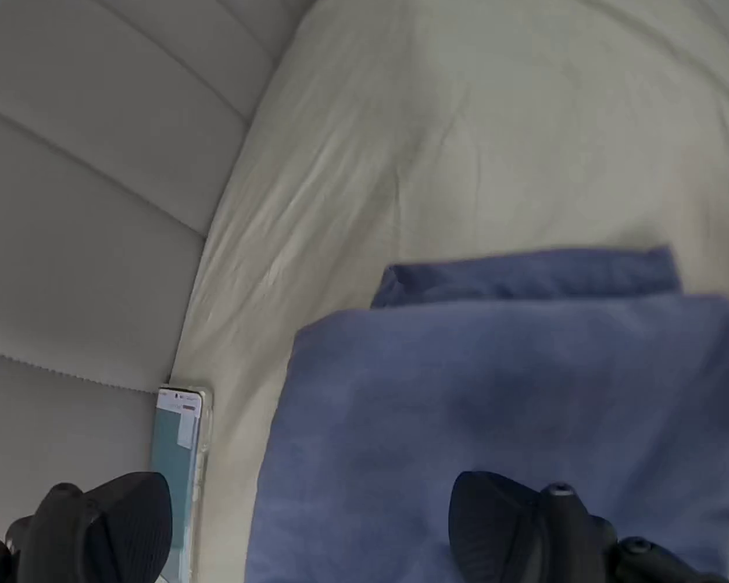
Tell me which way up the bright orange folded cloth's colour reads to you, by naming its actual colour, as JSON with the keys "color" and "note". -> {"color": "blue", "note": "The folded cloth is blue, not bright orange."}
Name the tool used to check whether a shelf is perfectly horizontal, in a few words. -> A spirit level.
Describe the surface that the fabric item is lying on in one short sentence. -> It is lying on a pale, cream-coloured sheet that looks like bedding.
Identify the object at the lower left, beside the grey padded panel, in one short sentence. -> It is a phone with its screen lit.
Judging from the image, how far is the phone near [181, 482] from the spot at [188, 576]? In cm, please. -> ~8.1 centimetres.
